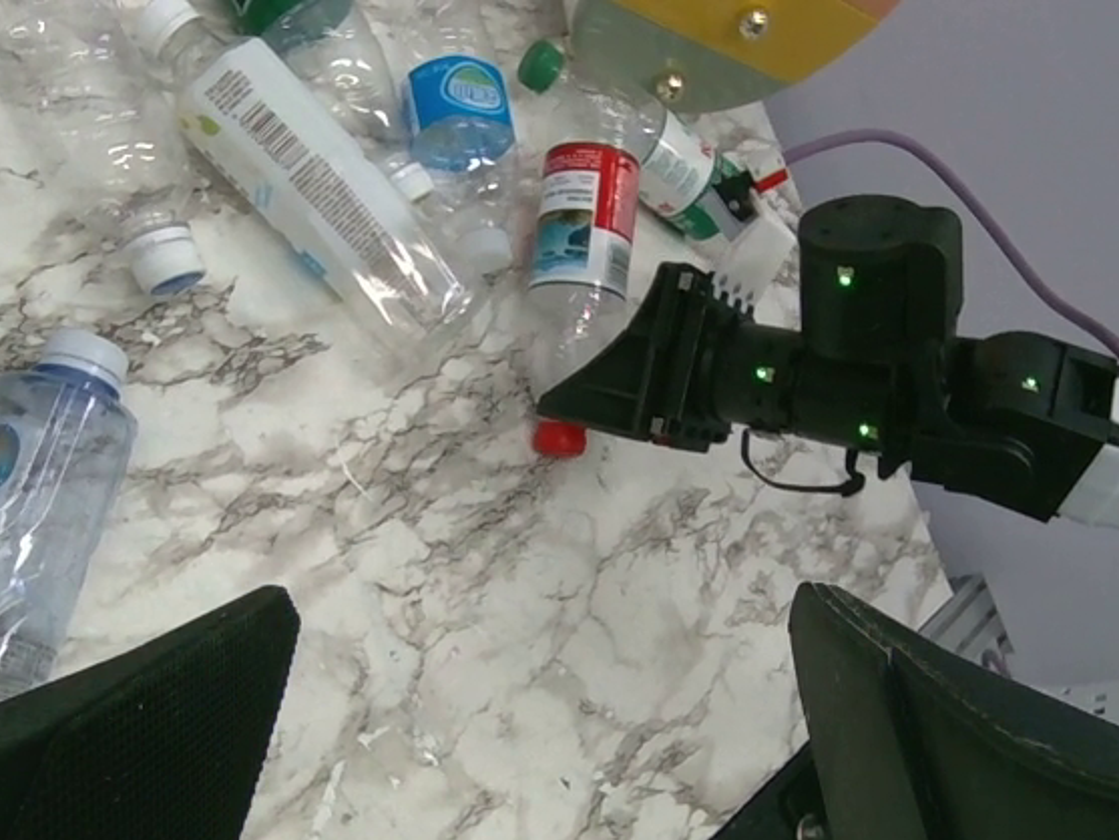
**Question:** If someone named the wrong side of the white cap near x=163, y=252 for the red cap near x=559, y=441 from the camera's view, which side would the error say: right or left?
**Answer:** left

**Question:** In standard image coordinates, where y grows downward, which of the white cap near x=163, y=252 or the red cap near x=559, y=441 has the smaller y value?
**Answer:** the white cap

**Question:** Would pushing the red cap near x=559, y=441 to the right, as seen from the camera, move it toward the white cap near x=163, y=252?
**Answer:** no

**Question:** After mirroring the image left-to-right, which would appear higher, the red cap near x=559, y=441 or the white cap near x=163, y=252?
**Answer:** the white cap

